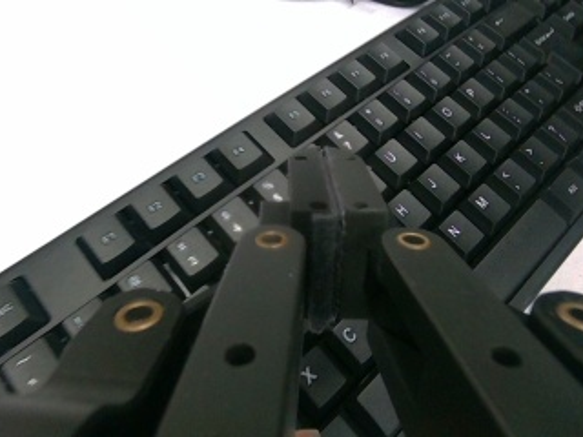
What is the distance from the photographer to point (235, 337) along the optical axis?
2.18 inches

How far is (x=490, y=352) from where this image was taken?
54mm

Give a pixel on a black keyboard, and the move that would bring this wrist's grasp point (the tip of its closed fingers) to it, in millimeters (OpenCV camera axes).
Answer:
[474,137], offset (73, -30, 60)

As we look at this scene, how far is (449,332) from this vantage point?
57 millimetres

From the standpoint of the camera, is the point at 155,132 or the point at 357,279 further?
the point at 155,132

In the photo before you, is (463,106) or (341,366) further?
(463,106)

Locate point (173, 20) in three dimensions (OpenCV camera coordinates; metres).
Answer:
(-0.064, -0.107, 0.213)

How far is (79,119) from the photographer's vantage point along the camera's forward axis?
0.586ft

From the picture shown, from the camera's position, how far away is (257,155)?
0.15 m

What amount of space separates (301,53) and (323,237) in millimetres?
158

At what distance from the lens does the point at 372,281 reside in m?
0.08

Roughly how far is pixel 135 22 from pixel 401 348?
214 millimetres

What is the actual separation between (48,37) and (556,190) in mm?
249

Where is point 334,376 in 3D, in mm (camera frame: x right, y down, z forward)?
(13, 49, 122)

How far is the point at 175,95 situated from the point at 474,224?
14.5cm

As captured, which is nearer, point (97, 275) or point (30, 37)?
point (97, 275)

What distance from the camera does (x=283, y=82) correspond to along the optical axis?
20.0 cm

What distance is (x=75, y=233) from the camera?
136 millimetres
